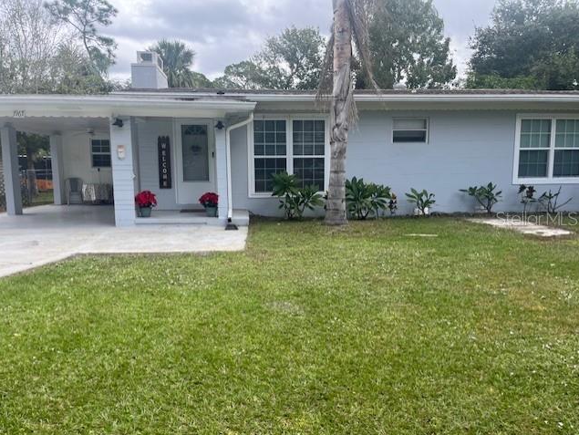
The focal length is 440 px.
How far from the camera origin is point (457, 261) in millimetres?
5856

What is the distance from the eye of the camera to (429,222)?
9.65 metres

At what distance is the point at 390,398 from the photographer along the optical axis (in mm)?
2568

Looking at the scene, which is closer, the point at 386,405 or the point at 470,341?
the point at 386,405

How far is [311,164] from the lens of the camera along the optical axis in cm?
1045

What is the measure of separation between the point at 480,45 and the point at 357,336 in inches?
1110

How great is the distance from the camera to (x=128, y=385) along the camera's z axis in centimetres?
270

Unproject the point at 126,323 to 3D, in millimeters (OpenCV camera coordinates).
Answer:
(-1353, 876, 3648)

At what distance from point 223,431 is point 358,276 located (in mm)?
3076

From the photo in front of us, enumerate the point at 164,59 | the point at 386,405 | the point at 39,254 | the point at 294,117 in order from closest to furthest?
the point at 386,405 < the point at 39,254 < the point at 294,117 < the point at 164,59

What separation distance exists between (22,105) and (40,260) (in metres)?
3.57

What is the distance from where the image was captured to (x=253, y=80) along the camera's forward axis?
98.5 feet

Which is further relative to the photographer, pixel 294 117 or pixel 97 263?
pixel 294 117

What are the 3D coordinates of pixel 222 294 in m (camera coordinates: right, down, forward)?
(-0.68, 0.77, 4.44)

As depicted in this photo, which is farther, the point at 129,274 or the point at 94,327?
the point at 129,274

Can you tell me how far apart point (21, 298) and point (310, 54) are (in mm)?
27205

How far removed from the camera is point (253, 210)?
34.4 ft

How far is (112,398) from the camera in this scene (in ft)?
8.42

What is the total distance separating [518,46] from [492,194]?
18.6 m

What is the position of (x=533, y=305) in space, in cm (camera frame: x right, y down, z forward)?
(229, 82, 411)

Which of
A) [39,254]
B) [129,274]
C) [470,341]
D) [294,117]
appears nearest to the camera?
[470,341]

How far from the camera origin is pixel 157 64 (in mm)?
11488

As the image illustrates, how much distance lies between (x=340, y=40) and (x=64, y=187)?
9.48 metres
